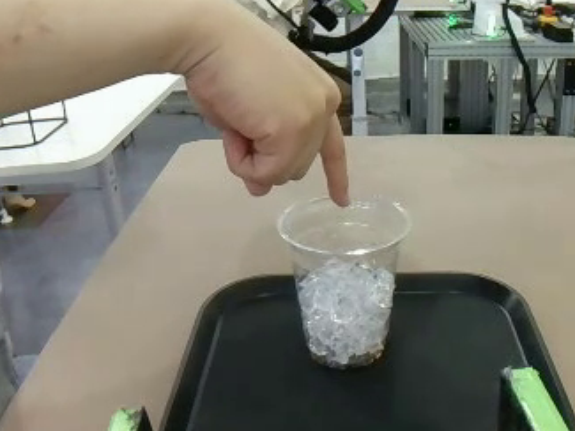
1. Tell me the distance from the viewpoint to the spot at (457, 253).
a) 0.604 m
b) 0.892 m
a
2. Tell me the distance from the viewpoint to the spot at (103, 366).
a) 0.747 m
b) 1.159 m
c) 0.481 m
c
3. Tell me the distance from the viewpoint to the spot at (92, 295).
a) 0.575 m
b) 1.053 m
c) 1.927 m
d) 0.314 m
a
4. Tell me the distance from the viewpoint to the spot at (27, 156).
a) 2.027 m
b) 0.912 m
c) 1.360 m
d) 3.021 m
b
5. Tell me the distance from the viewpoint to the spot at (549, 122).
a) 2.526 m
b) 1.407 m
a
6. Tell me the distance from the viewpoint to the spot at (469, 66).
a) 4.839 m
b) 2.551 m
b
